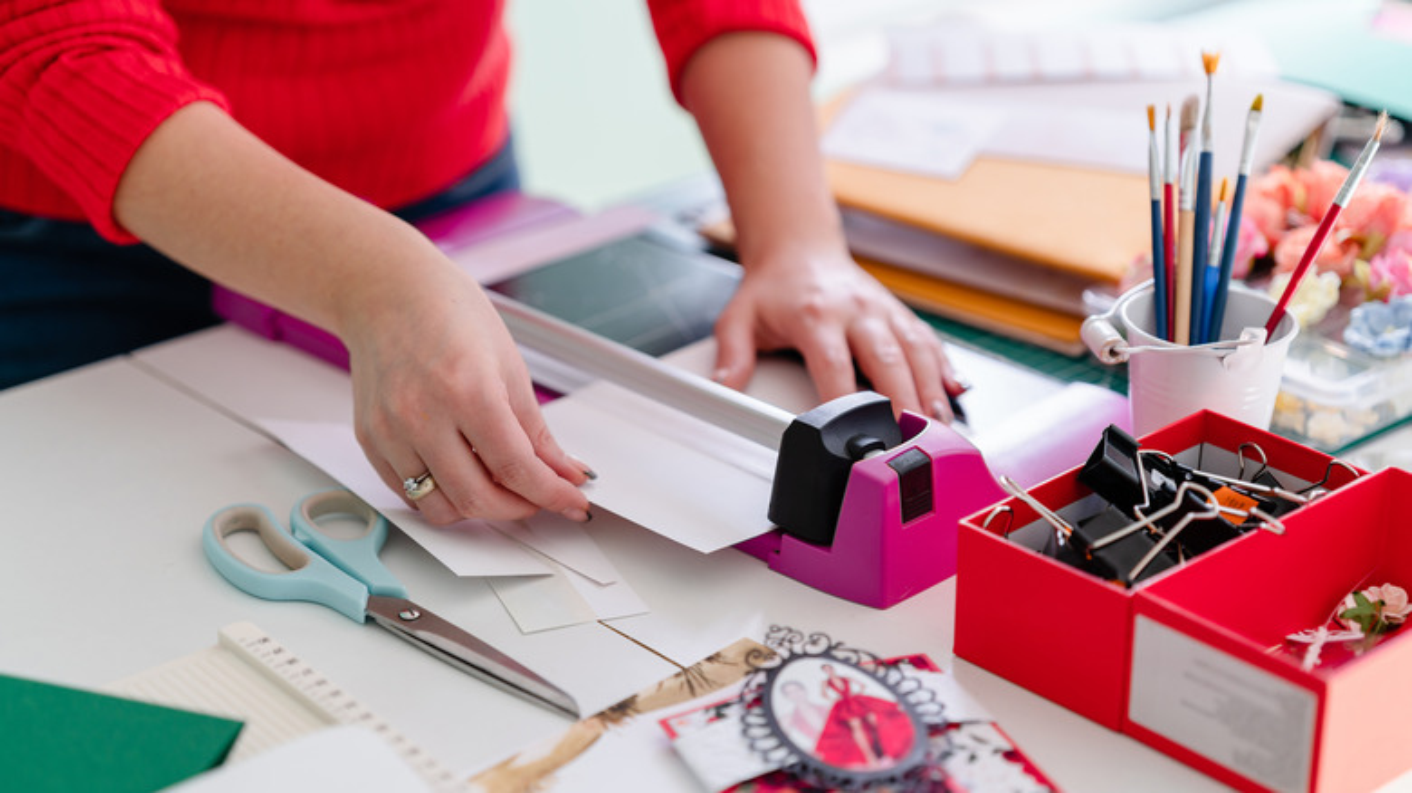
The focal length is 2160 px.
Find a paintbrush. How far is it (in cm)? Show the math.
Location: (1202, 205)
Endpoints: (1195, 343), (1210, 53)
Span in the image = √((1210 - 1195)² + (343 - 53)²) = 290 px
Physical span ≈ 13.3 cm
Distance = focal length × physical span / span in the image = 2160 × 13.3 / 290 = 99.1 cm
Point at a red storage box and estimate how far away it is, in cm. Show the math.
Location: (1076, 603)
Endpoints: (971, 661), (1278, 437)
Span in the image = √((1278 - 971)² + (661 - 437)²) = 380 px
Physical span ≈ 15.5 cm
Distance = focal length × physical span / span in the image = 2160 × 15.5 / 380 = 88.1 cm
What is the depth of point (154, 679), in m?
0.905
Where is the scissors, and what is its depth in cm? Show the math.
Location: (359, 587)
Endpoints: (221, 511), (576, 707)
Span in the image = √((576 - 221)² + (707 - 511)²) = 406 px
Physical span ≈ 18.0 cm
Distance = focal length × physical span / span in the image = 2160 × 18.0 / 406 = 95.8 cm
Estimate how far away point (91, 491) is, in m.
1.058
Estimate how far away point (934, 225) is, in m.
1.277
